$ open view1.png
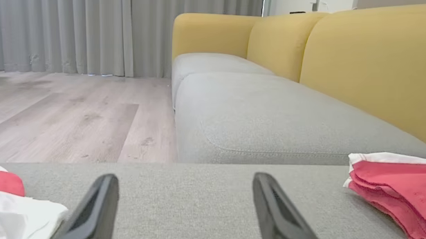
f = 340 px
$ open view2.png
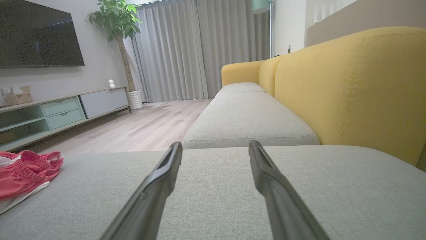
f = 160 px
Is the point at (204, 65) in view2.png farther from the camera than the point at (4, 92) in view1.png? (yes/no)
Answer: Yes.
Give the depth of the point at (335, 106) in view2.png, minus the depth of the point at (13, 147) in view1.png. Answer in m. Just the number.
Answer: -0.92
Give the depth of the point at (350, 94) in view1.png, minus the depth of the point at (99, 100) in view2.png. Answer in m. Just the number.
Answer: -1.03
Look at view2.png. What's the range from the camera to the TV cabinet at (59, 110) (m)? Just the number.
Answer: 1.81
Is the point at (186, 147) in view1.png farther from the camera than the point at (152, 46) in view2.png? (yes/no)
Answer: No.
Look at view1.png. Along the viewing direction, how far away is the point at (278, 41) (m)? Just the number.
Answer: 2.12
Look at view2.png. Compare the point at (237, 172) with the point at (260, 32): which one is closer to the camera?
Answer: point at (237, 172)
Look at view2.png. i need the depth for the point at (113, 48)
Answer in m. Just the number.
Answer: 3.07
